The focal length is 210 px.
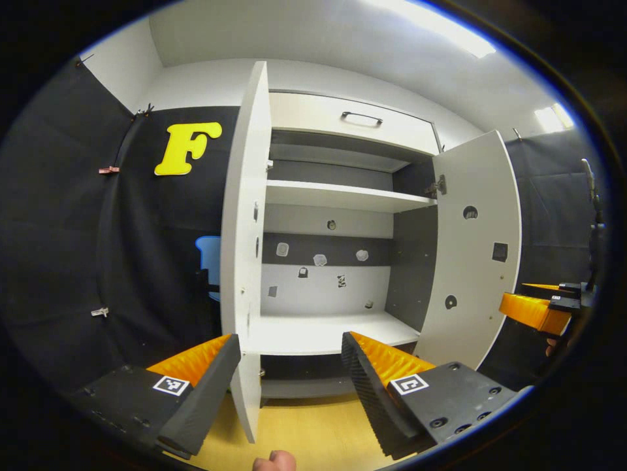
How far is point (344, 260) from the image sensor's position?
0.768m

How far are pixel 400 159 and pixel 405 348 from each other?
0.694 metres

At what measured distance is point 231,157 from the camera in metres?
0.182

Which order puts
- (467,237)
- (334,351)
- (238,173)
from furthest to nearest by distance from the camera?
(334,351)
(467,237)
(238,173)

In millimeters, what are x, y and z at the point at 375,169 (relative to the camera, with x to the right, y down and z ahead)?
(252, -295, 774)

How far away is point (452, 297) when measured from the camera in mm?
416

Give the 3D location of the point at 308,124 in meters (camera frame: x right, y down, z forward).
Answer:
(-0.004, -0.310, 0.451)

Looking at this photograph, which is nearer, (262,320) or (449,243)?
(449,243)

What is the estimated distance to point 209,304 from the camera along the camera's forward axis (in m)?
0.743

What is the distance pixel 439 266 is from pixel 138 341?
1.284 meters

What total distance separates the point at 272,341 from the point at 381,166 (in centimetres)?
76.0

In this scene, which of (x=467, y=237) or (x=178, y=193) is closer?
(x=467, y=237)

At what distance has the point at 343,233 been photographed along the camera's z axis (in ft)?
2.525

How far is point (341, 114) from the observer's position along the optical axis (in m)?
0.469

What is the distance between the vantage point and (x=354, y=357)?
0.361 feet

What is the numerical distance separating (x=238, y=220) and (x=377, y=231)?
0.689 meters

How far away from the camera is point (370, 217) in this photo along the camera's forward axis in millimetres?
791

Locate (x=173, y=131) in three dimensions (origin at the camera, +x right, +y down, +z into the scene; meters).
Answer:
(-0.640, -0.569, 0.709)

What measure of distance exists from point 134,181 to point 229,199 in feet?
2.891

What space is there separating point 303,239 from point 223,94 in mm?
978

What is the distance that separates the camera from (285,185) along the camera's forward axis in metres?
0.443

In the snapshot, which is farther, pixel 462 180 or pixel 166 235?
pixel 166 235

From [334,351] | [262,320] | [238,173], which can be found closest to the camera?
[238,173]
